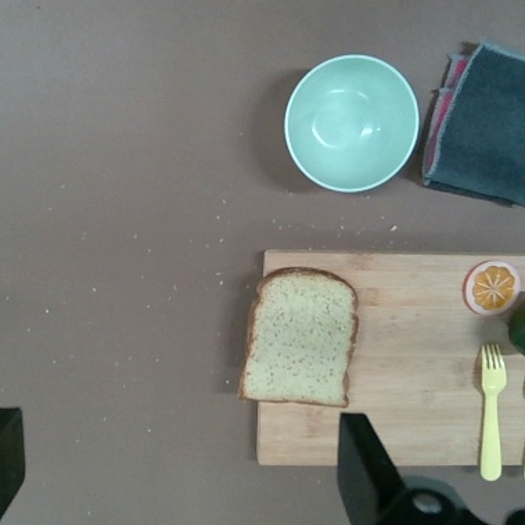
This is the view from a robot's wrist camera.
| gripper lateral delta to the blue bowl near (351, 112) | right by 13.8 centimetres |
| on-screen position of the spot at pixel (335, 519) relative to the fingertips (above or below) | below |
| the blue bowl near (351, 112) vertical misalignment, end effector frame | up by 13.0 centimetres |
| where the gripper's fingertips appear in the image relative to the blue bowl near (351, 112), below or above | below |
